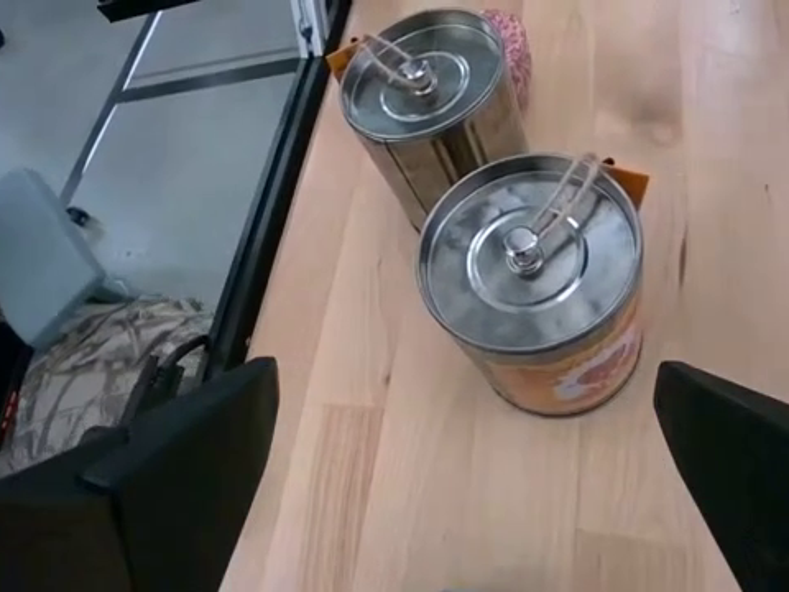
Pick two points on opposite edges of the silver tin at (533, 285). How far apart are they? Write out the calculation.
True size ≈ 7.1 cm
Edges: (419, 285), (638, 285)
Size in pixels = 638 - 419 = 219 px
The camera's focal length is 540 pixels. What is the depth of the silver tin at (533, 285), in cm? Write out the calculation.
Depth = focal length * true size / size in pixels = 540 * 7.1 / 219 = 17.5 cm
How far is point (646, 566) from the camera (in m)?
0.202
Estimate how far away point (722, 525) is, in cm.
8.7
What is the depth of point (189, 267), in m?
1.513
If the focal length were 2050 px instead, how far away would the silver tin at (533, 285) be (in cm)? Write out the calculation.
Depth = focal length * true size / size in pixels = 2050 * 7.1 / 219 = 66.5 cm
